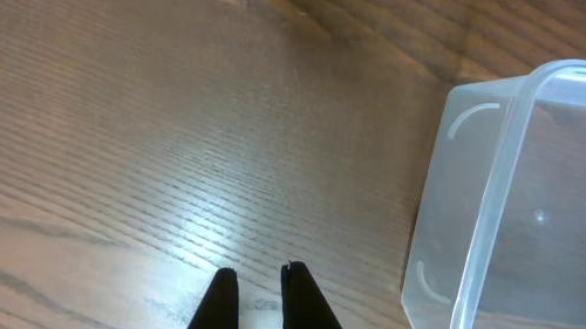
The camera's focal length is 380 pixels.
Sideways adjustment for the container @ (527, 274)? A rough figure will do.
=> right 7 inches
If we only count the gripper's forward direction, how far is the container from the fingertips? A rough figure will do.
=> approximately 5 inches
